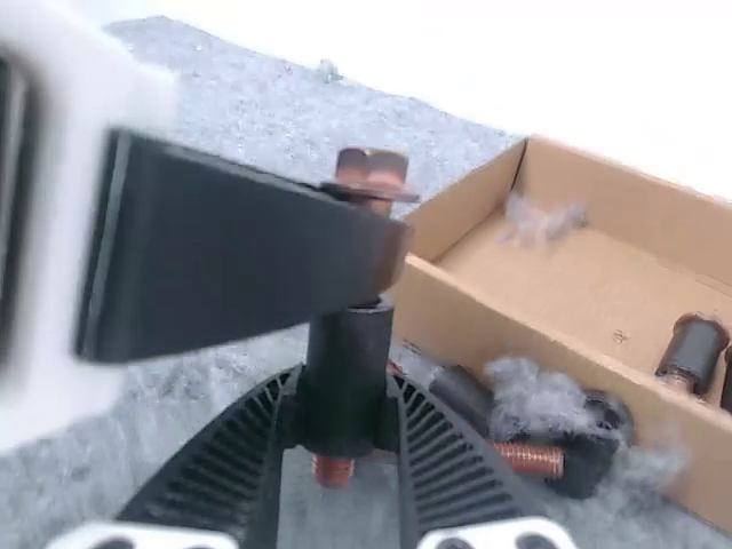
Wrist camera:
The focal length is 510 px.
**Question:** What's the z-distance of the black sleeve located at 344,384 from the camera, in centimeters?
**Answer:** 10.9cm

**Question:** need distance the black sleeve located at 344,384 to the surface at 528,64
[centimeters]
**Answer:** 36.2cm

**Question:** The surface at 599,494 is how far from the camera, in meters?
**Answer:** 0.170m

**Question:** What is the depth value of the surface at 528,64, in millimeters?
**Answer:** 395mm

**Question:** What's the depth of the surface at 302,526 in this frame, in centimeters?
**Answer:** 15.5cm

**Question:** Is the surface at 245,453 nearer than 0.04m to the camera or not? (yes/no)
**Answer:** no

